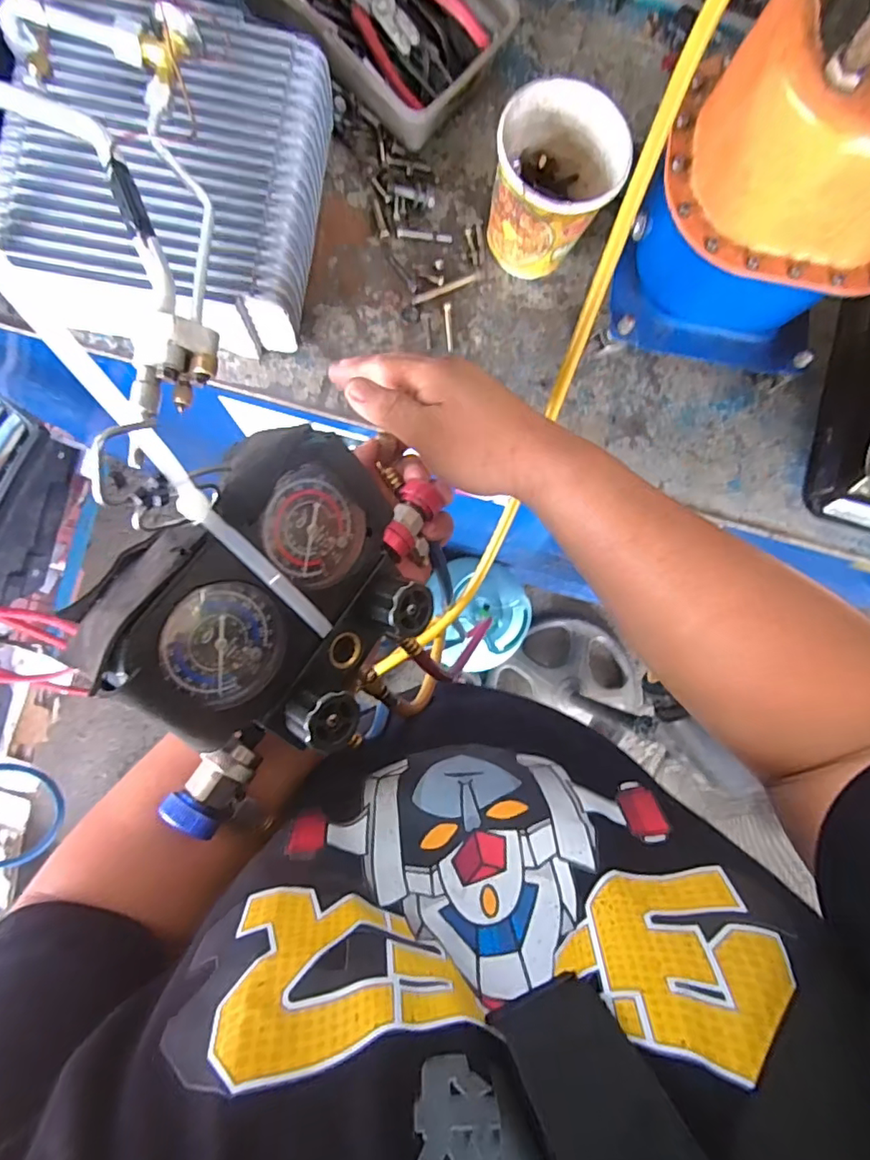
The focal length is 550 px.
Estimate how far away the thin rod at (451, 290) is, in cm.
52.4
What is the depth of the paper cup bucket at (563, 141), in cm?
48.1
